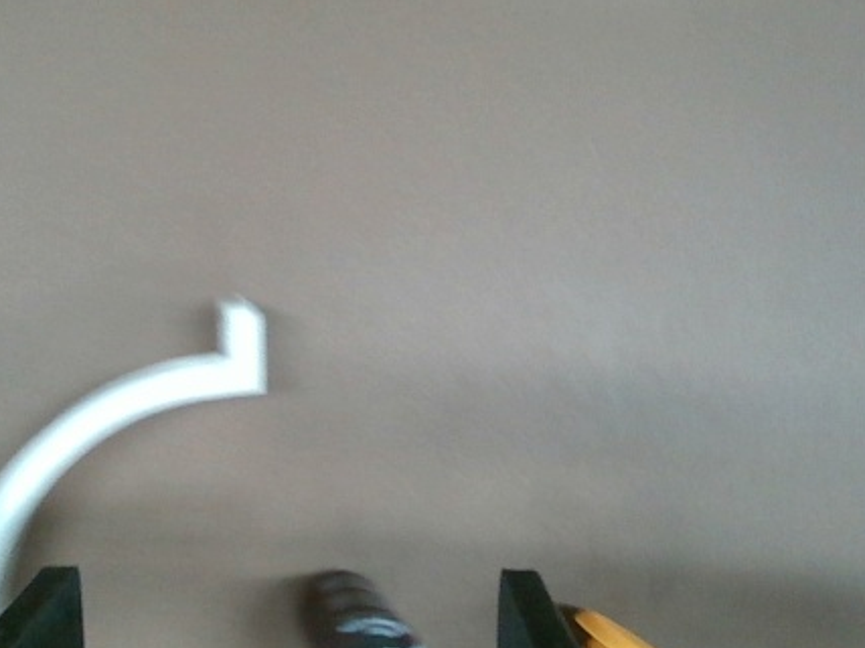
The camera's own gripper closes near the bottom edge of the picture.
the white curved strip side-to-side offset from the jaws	Left: 67 millimeters.
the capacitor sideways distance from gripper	Right: 16 millimeters.
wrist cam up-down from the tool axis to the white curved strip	Up: 17 millimeters.
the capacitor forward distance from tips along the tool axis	42 millimeters.
